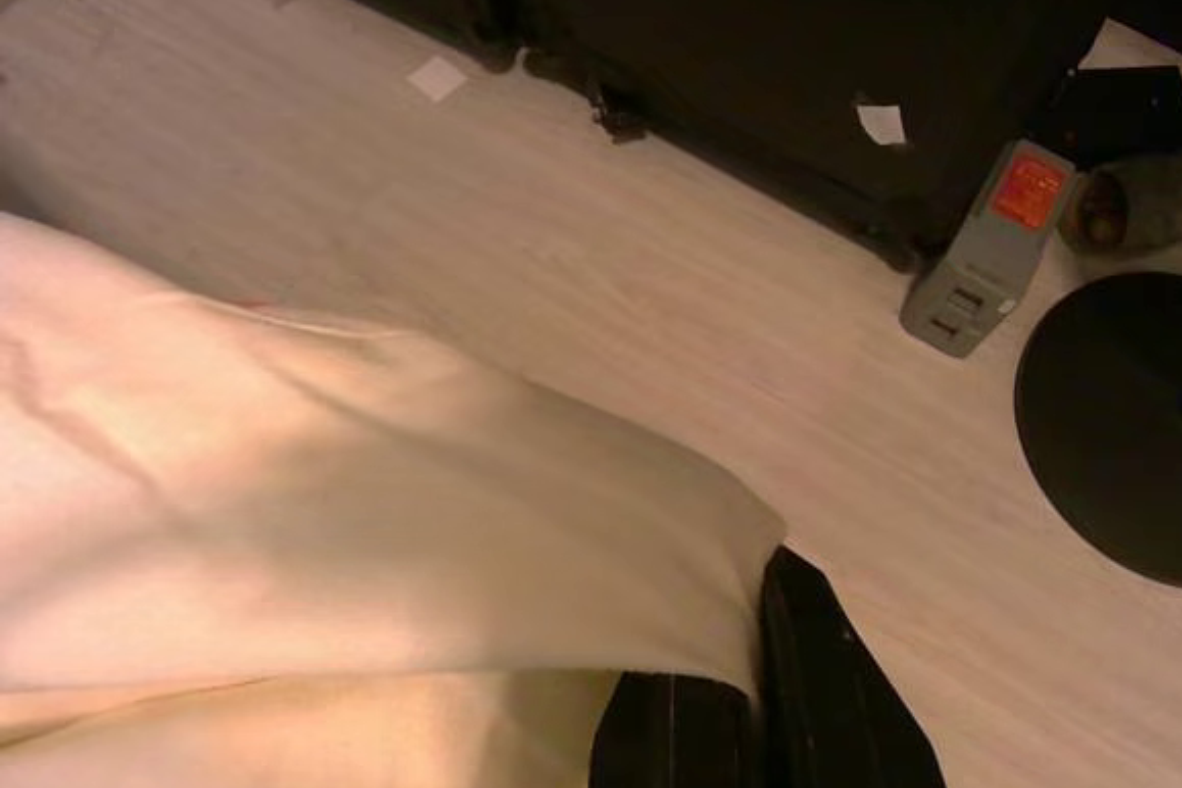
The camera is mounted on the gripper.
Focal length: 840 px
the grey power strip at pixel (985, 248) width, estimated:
0.072 meters
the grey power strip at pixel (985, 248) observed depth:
0.705 meters
